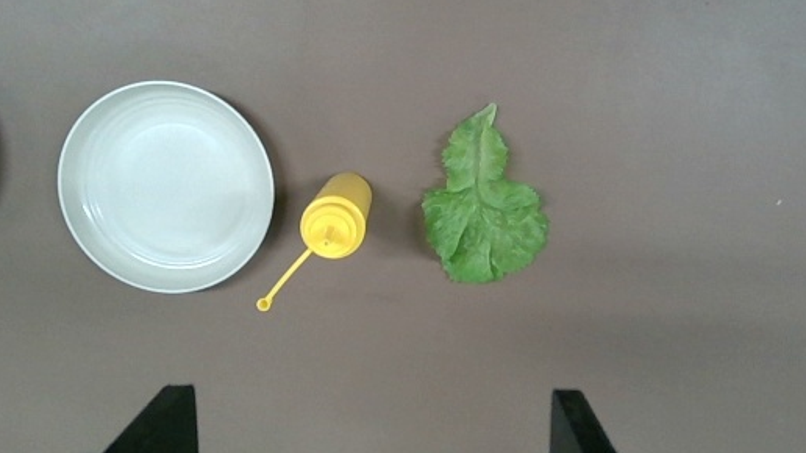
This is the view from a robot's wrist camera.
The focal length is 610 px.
Counting pixel columns from the left edge, does the leaf at <486, 224> sit in a higher-numbered column than the yellow squeeze bottle at <333, 221>?
Yes

From the camera's view, which way, right or left, would the yellow squeeze bottle at <333, 221> need to slide to meet the gripper?
Right

